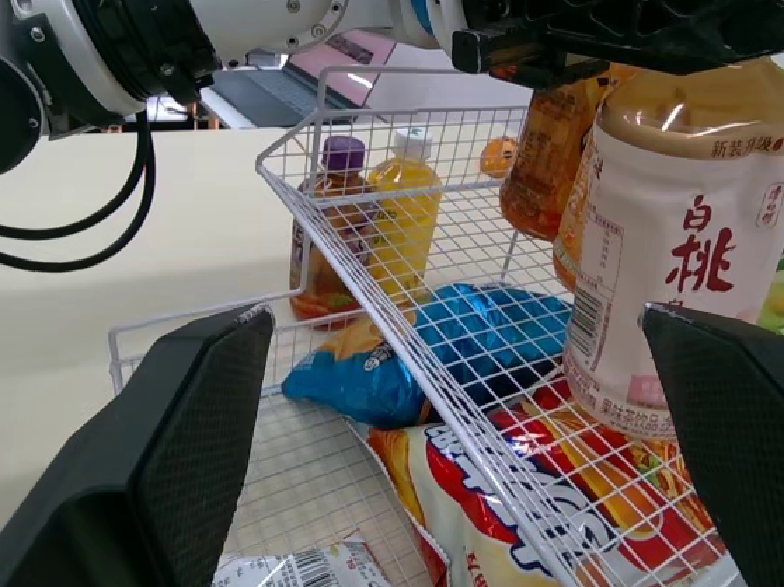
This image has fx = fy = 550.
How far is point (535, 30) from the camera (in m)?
0.164
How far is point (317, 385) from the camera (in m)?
0.339
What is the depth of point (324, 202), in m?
0.321
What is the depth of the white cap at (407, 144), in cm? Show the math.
Physical size ≈ 2.8 cm
Opposite edges: (393, 144), (431, 144)
Size in pixels = 431 − 393 = 38 px
Depth = focal length × physical size ÷ size in pixels = 550 × 2.8 ÷ 38 = 40.5 cm
